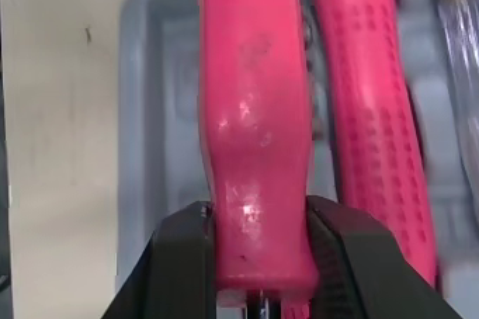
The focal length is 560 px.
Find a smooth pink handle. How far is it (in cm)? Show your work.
Pixel: (253, 85)
Opposite edges: (199, 98), (310, 95)
Span in the image = √((310 - 199)² + (98 - 95)²) = 111 px
Real span ≈ 2.0 cm
Depth = focal length × real span / span in the image = 560 × 2.0 / 111 = 10.1 cm
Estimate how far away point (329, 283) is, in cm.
7.8
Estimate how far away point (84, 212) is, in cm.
19.1
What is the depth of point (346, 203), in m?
0.16
